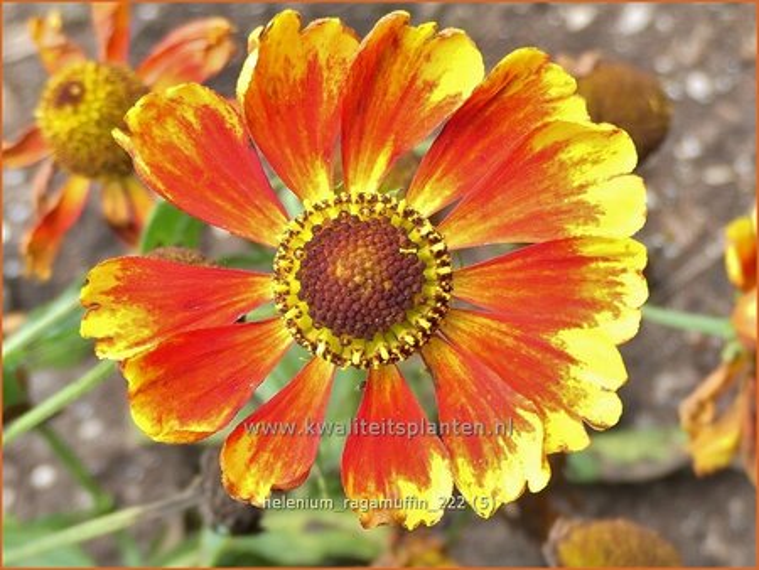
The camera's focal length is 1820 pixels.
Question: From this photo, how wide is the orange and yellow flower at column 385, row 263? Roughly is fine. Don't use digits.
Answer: Two inches.

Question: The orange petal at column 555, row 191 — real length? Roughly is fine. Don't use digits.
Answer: One inch.

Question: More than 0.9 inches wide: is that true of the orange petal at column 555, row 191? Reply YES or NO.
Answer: NO.

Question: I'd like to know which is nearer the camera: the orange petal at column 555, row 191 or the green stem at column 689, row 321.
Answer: The orange petal.

